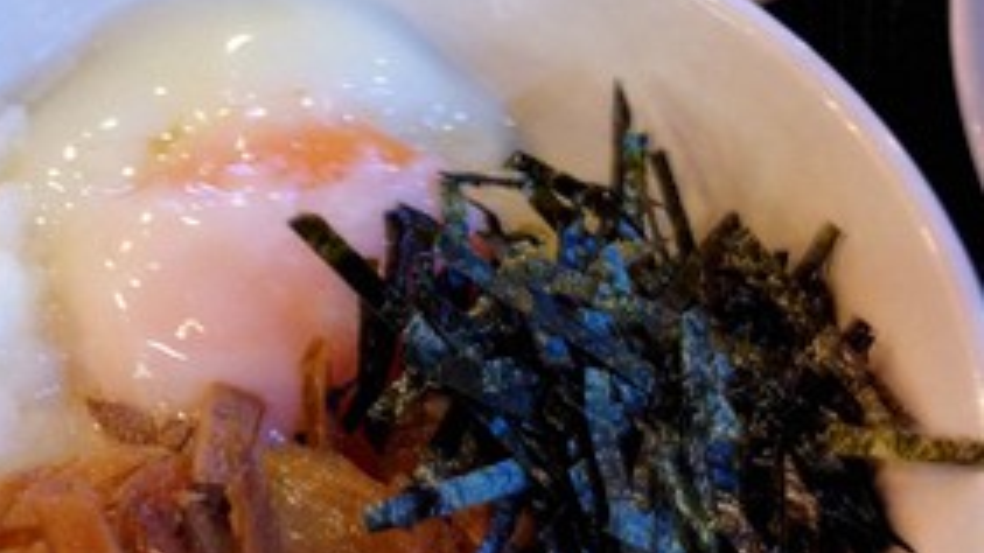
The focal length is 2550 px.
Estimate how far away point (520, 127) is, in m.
0.339
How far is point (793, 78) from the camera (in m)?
0.304
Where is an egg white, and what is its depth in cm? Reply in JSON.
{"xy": [232, 183], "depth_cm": 33.6}
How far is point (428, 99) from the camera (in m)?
0.338
